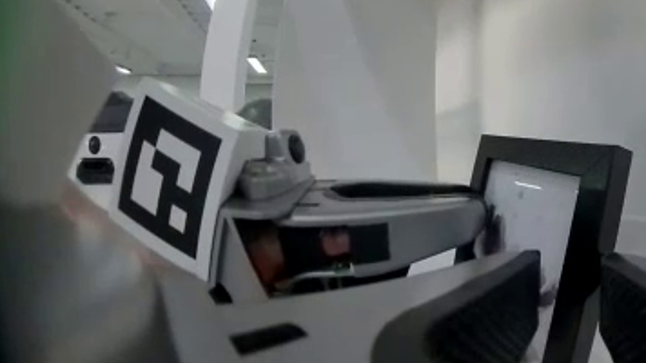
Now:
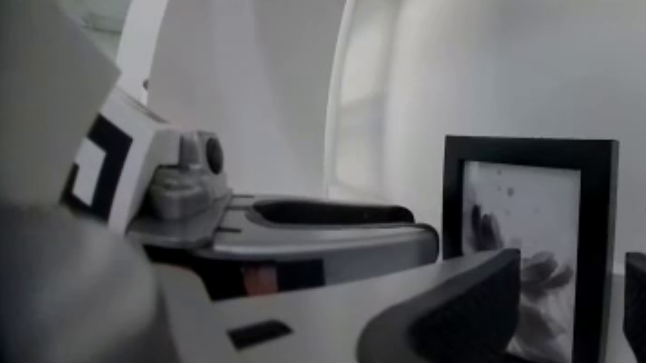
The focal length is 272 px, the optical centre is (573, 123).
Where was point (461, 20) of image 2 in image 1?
[542, 34]
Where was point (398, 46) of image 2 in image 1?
[483, 59]
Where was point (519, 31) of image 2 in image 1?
[597, 41]
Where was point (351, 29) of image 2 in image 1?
[431, 46]
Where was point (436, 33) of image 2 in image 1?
[519, 46]
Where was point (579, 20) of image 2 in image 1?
out of view
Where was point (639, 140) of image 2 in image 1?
out of view
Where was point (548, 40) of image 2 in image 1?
[624, 47]
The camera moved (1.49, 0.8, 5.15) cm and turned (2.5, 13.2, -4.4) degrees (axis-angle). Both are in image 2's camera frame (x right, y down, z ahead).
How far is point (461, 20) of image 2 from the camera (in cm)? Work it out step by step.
Same point in image 1: (542, 34)
Lens distortion: too large to triangulate
Estimated depth ≈ 29.6 cm
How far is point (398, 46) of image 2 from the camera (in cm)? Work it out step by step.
Same point in image 1: (483, 59)
Lens distortion: too large to triangulate
Estimated depth ≈ 36.3 cm
